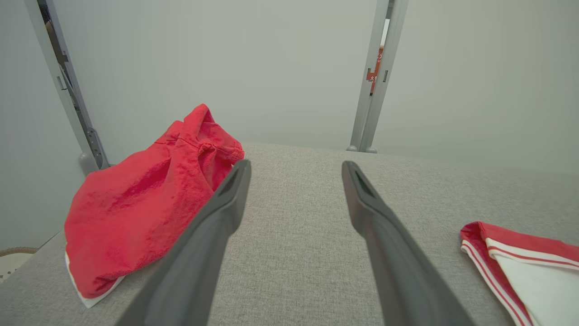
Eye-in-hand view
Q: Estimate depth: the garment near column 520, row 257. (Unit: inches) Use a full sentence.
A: Measured from the camera, the garment near column 520, row 257 is 8.4 in away.
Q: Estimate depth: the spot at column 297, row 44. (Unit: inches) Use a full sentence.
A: Measured from the camera, the spot at column 297, row 44 is 25.5 in away.
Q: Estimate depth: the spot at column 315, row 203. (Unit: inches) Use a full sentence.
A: Measured from the camera, the spot at column 315, row 203 is 11.9 in away.
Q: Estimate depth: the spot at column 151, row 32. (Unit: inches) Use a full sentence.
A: Measured from the camera, the spot at column 151, row 32 is 25.8 in away.
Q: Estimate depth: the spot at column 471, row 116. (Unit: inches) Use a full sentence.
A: Measured from the camera, the spot at column 471, row 116 is 27.8 in away.
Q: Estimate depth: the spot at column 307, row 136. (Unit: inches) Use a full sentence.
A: Measured from the camera, the spot at column 307, row 136 is 30.9 in away.
